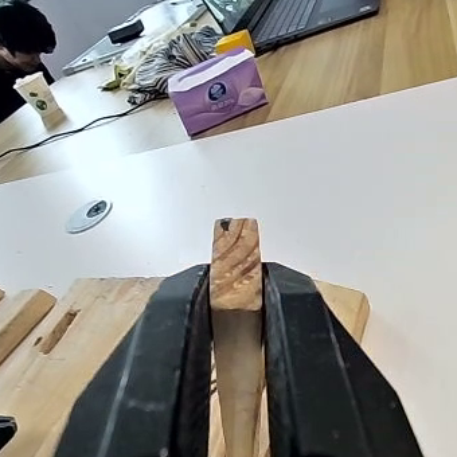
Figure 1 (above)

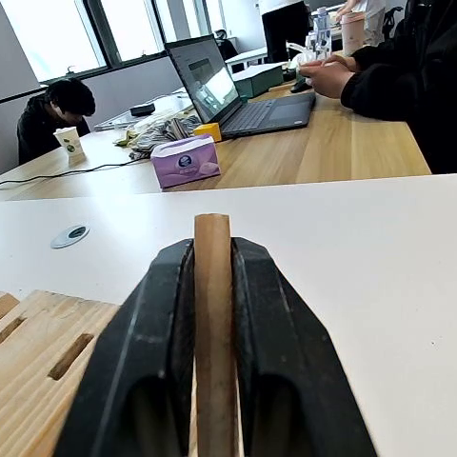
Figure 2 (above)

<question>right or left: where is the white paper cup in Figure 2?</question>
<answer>right</answer>
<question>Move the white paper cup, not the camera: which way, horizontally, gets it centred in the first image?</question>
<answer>right</answer>
